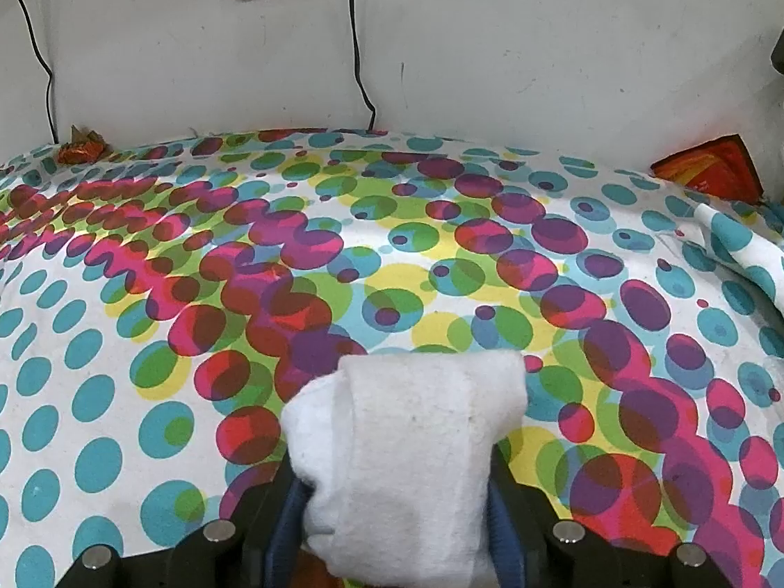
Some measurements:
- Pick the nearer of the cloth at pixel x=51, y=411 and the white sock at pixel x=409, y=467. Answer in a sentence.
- From the camera's viewpoint, the closer of the cloth at pixel x=51, y=411 and the white sock at pixel x=409, y=467 is the white sock.
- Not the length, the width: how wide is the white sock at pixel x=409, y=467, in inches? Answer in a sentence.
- To grasp the white sock at pixel x=409, y=467, the gripper must open about 1.8 inches.
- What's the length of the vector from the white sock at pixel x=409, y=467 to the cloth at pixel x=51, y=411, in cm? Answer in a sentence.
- A straight line from the white sock at pixel x=409, y=467 to the cloth at pixel x=51, y=411 would be 16.9 centimeters long.
